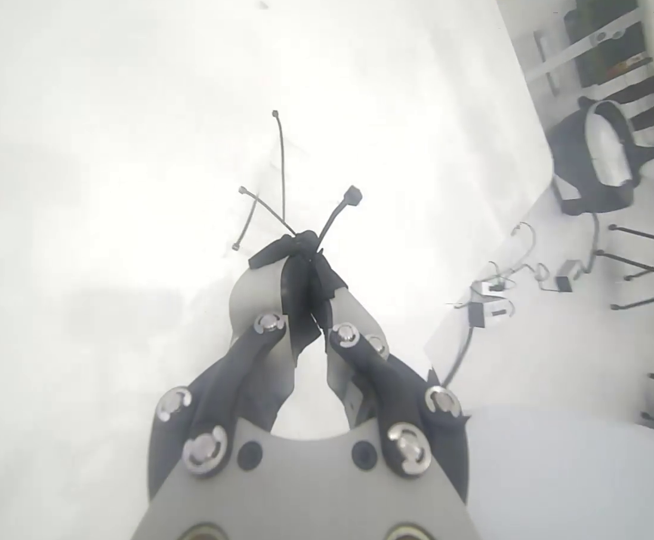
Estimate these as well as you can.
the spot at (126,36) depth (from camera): 200 millimetres
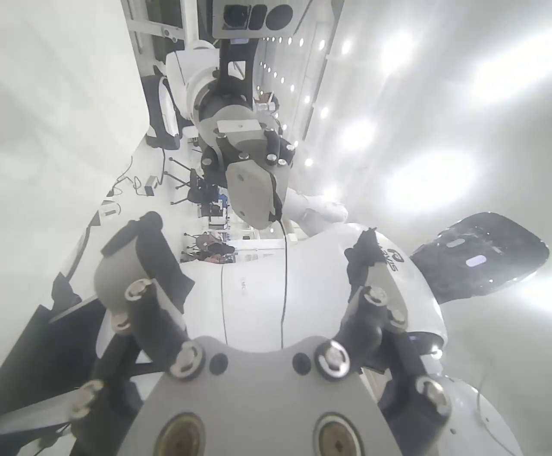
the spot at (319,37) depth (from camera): 4793 millimetres
